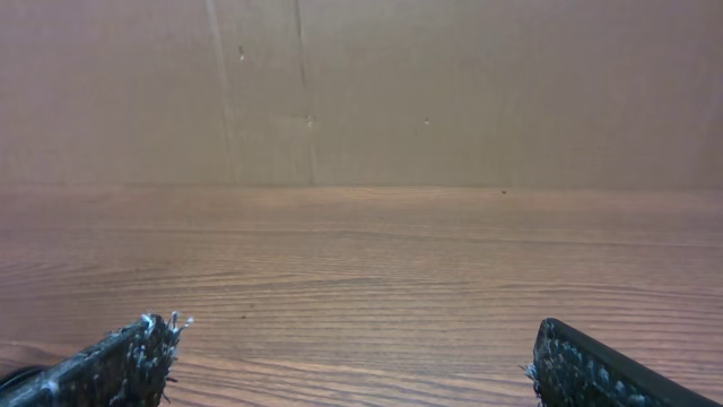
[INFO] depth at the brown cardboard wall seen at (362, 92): 579 millimeters
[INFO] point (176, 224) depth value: 548 millimeters
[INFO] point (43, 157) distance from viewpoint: 707 millimeters
